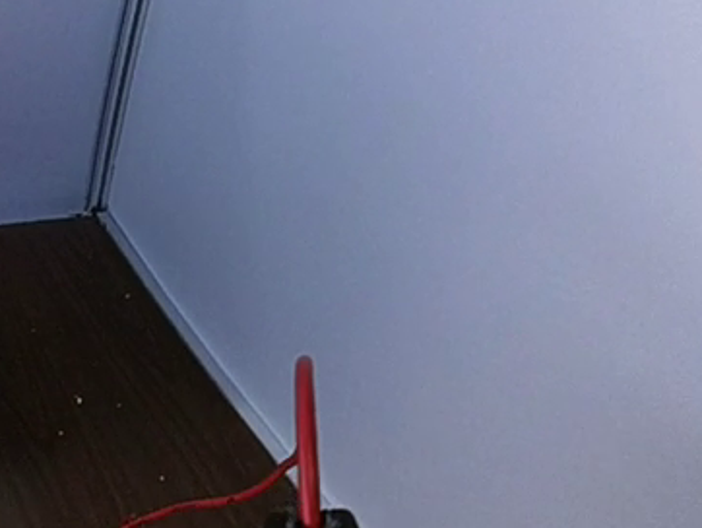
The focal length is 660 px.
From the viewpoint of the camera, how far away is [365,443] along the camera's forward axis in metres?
0.689

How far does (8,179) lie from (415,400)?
72.0 centimetres

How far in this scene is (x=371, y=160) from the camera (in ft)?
2.049

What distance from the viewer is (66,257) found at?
0.911m

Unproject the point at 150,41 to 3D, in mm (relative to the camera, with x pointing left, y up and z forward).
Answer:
(292, 321, 889)

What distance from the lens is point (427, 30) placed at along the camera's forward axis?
21.78 inches

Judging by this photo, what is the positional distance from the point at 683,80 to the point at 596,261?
15.0 centimetres

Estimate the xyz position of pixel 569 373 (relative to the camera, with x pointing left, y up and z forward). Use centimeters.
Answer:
(-17.6, -9.1, 51.1)

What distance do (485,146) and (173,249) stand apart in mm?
533

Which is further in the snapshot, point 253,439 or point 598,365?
point 253,439

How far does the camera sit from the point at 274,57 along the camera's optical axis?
0.701 metres

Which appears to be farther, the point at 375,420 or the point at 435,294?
the point at 375,420

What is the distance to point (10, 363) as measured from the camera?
714 millimetres

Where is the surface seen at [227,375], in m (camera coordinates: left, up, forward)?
(0.160, -0.148, 0.849)

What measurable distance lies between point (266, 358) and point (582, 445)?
40.7 centimetres

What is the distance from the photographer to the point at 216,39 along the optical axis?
776 mm

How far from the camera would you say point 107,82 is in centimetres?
95.4

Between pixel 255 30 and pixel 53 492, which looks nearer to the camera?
pixel 53 492

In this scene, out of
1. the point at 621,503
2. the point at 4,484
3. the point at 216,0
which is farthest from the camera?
the point at 216,0

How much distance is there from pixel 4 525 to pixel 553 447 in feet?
1.689

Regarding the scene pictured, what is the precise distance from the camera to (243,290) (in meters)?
0.803

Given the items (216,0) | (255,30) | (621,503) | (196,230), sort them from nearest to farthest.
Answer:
(621,503)
(255,30)
(216,0)
(196,230)

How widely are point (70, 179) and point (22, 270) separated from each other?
22.7 cm
